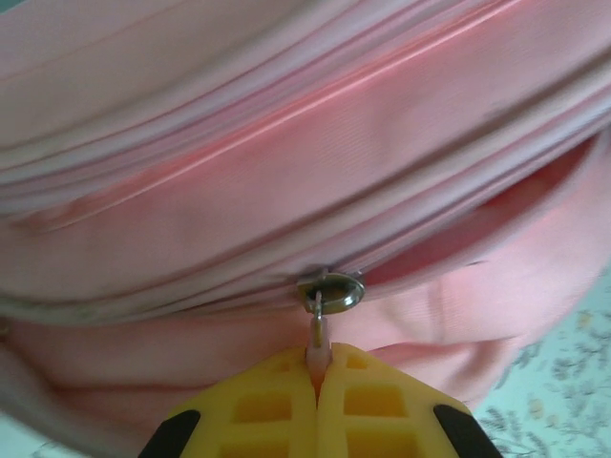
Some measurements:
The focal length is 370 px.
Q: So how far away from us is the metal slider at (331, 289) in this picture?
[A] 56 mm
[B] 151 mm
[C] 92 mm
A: [C]
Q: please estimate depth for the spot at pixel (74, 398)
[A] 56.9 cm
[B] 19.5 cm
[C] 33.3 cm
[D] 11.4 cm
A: [D]
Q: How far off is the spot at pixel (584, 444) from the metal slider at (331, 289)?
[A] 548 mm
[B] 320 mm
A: [B]
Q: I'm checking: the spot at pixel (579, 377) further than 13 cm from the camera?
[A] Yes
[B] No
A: [A]
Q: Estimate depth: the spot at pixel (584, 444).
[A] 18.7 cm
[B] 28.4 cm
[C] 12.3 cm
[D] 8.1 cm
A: [B]
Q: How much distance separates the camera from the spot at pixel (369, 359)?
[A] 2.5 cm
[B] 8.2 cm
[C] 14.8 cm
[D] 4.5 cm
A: [B]
